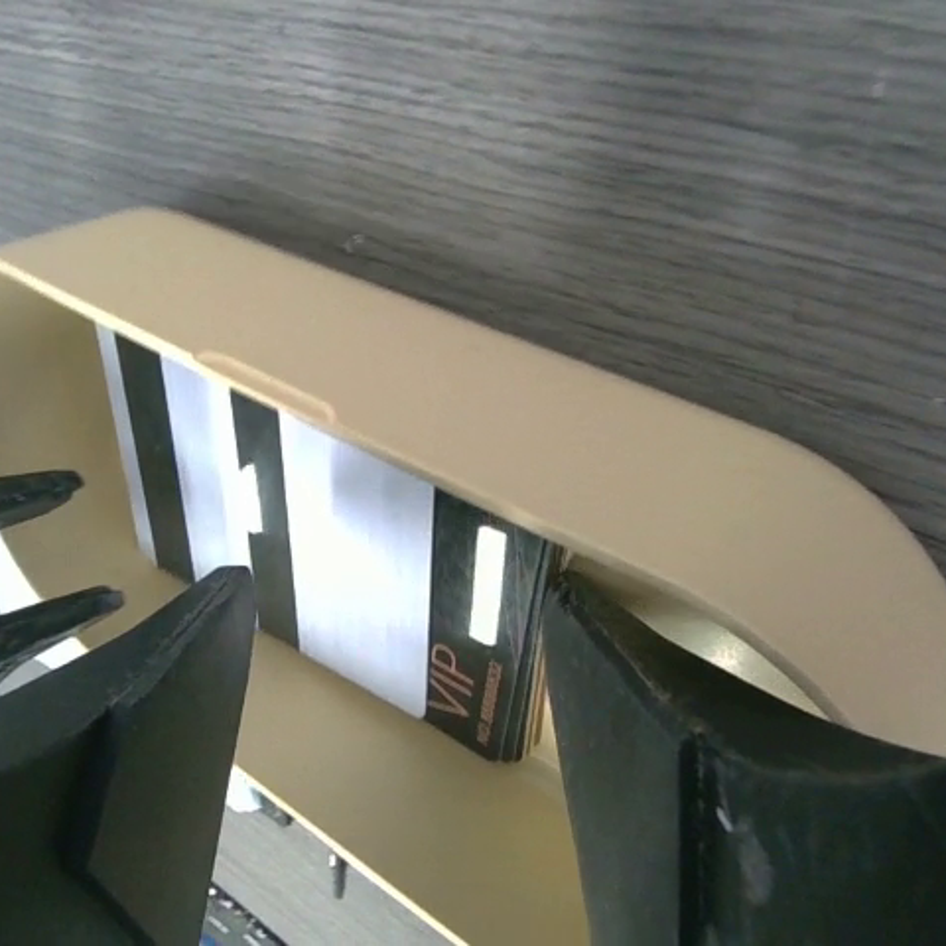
| the beige tray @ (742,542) left or right of hand | right |
